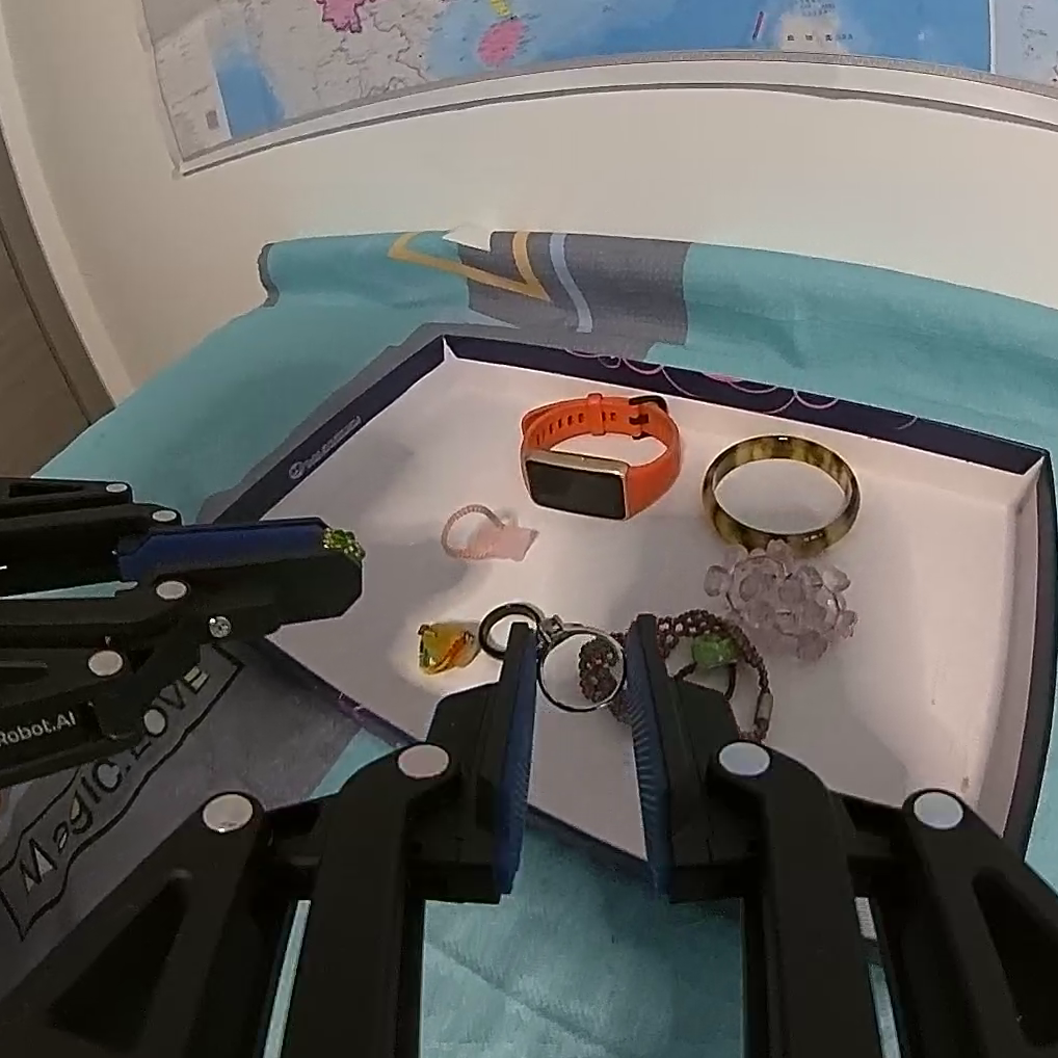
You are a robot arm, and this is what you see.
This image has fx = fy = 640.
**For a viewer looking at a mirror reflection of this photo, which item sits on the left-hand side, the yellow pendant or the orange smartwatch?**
the orange smartwatch

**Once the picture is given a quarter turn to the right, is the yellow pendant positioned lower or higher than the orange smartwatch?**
higher

